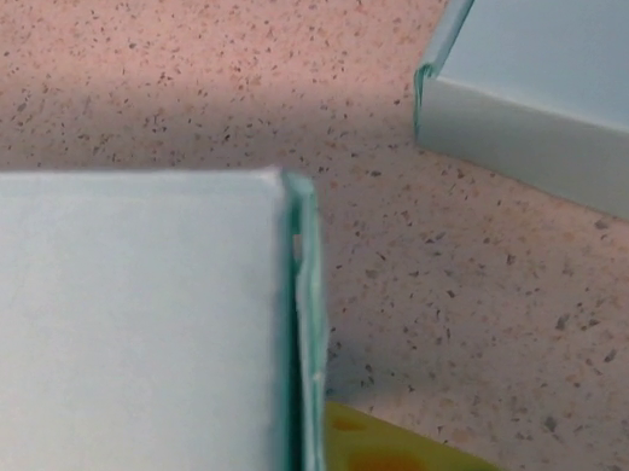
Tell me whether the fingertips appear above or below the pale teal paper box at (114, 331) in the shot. The fingertips appear below the pale teal paper box at (114, 331) in the shot.
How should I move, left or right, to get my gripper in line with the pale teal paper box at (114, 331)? For the pale teal paper box at (114, 331), it's left.
